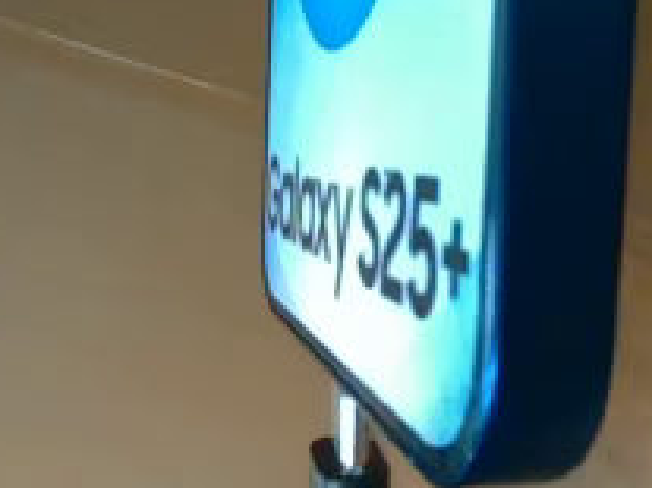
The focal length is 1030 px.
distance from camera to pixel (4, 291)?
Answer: 874 millimeters
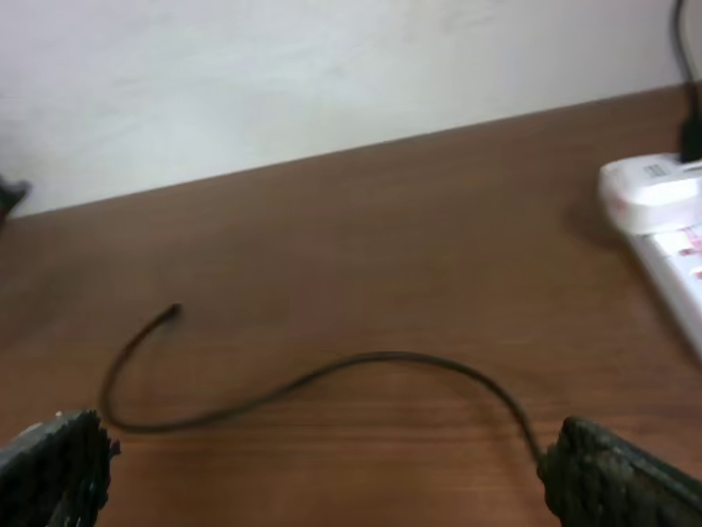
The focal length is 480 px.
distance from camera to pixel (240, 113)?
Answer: 595 millimeters
